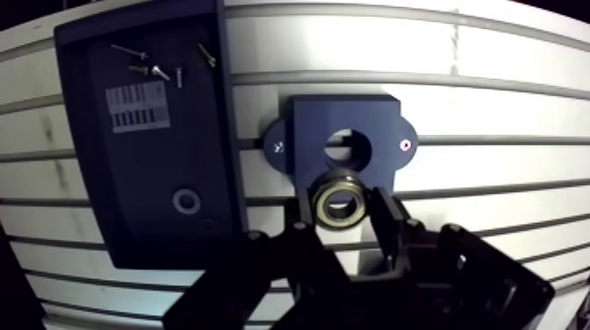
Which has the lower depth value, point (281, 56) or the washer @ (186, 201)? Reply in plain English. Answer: Point (281, 56) is closest.
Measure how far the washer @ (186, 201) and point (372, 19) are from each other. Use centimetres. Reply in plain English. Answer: Roughly 20.1 centimeters in a straight line.
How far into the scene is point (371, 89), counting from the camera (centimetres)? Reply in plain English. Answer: That's 23.9 centimeters.
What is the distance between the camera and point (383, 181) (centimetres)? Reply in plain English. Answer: I'd estimate 24.1 centimeters.
